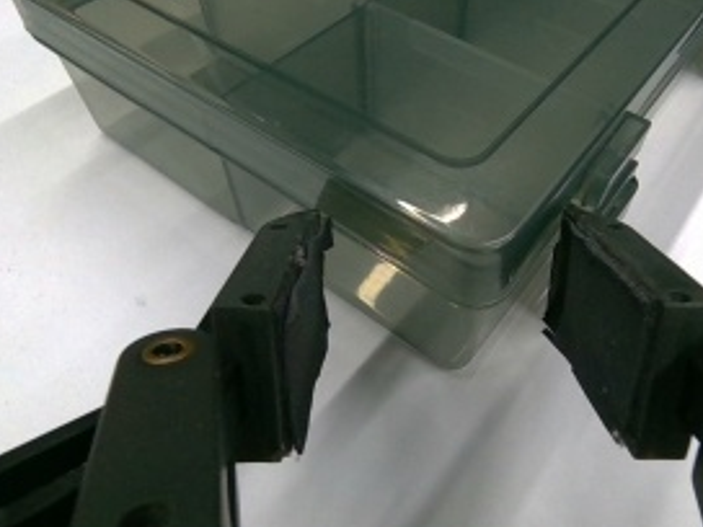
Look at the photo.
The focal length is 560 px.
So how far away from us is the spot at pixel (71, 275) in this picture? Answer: roughly 14.1 cm
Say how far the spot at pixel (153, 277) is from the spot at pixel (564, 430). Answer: roughly 10.0 cm
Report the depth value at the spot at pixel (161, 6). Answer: roughly 12.1 cm
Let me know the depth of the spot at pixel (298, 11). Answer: roughly 12.1 cm
